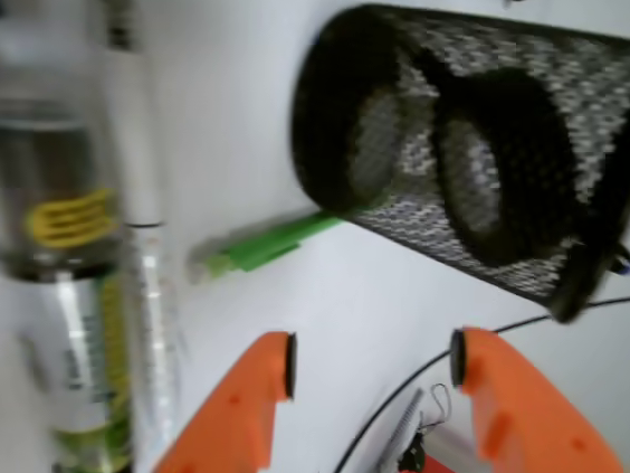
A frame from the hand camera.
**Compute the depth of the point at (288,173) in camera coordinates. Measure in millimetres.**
Around 149 millimetres.

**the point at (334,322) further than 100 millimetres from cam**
Yes.

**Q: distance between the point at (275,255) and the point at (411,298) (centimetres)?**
Around 26.9 centimetres.

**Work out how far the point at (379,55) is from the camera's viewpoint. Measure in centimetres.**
Around 12.8 centimetres.

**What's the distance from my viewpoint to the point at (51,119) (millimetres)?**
Around 65 millimetres.

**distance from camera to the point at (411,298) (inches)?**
Around 15.2 inches.

